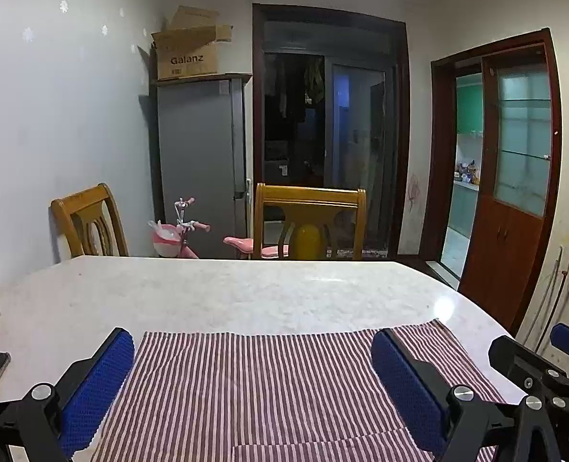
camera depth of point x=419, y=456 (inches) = 10.4
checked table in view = No
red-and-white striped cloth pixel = x=267, y=406
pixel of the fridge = x=200, y=163
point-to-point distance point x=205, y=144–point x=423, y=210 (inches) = 89.8
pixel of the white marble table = x=205, y=292
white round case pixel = No white round case in this image
